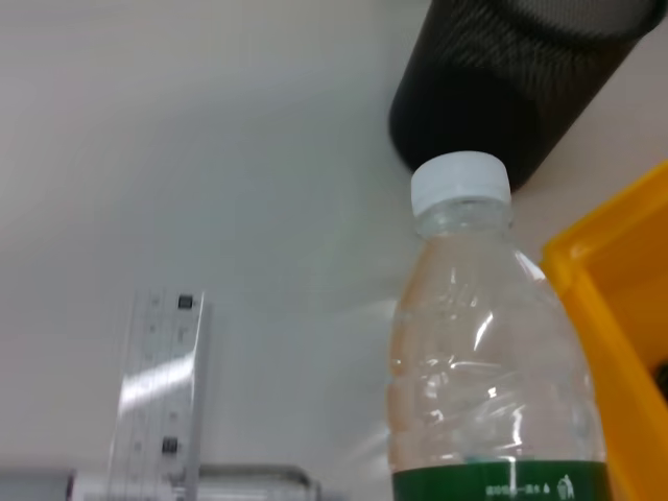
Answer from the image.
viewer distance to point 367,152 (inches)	12
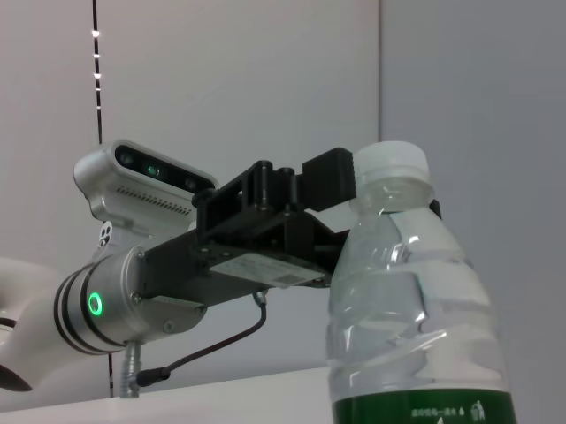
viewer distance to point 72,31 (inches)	27
